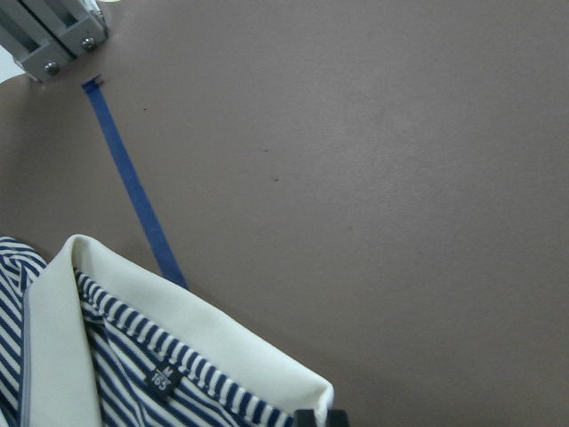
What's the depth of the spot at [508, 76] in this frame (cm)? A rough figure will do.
Approx. 22 cm.

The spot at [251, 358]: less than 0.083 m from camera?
No.

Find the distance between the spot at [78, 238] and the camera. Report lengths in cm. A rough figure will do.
Approx. 22 cm.

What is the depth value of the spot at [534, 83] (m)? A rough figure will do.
Approx. 0.21 m.

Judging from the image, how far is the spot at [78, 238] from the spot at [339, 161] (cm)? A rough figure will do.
Approx. 15 cm.

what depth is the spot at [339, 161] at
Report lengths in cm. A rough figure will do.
Approx. 22 cm.

